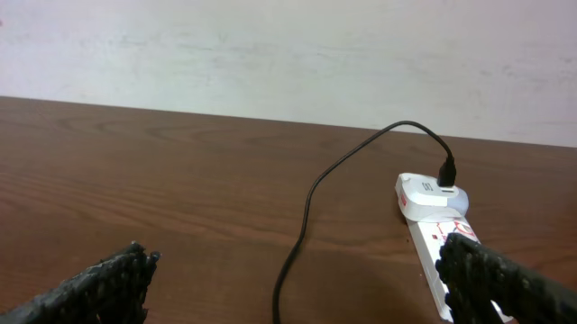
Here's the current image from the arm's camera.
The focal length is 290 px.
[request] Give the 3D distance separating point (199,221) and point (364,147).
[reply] 32.0cm
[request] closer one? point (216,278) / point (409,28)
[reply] point (216,278)
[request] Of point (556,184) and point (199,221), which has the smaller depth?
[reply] point (199,221)
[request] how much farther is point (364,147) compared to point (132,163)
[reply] 7.3cm
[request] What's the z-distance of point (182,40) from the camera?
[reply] 56.7cm
